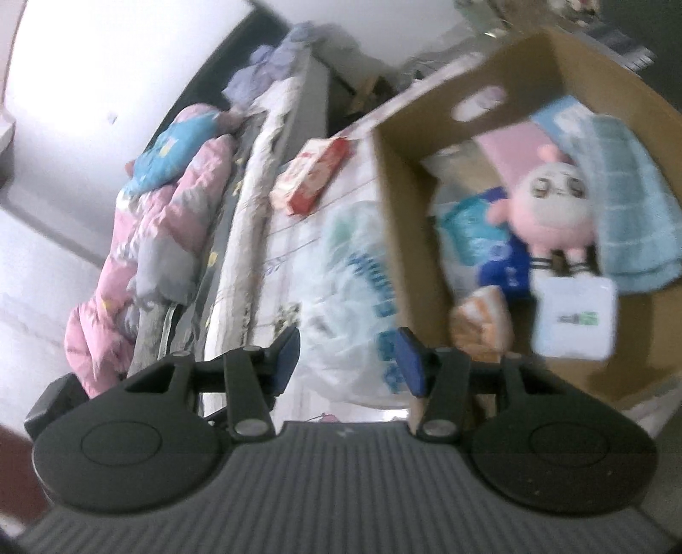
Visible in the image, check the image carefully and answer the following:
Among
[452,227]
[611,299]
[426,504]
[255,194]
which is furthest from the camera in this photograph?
[255,194]

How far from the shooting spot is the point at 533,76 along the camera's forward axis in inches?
11.83

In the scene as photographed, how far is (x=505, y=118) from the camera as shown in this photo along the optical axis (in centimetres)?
35.5

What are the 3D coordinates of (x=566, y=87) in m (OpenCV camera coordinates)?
(0.292, -0.234, 0.298)

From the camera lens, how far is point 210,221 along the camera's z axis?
102.0 cm

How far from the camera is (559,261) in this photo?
0.246 meters

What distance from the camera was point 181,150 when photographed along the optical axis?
129.2cm

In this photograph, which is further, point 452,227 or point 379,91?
point 379,91

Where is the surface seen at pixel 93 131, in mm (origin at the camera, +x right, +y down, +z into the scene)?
(-2441, -1279, 2140)

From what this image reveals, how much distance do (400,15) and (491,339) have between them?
73.71 inches

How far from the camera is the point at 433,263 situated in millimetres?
323

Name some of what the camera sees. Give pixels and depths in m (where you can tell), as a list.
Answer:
- cardboard box (388,205): 0.319 m
- blue towel (631,205)
- pink plush (554,205): 0.222 m

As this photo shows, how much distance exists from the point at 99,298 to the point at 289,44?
1585 millimetres

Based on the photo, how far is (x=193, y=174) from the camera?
1.183 metres

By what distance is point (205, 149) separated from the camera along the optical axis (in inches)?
46.54

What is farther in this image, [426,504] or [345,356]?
[345,356]

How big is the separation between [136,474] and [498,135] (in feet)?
1.426
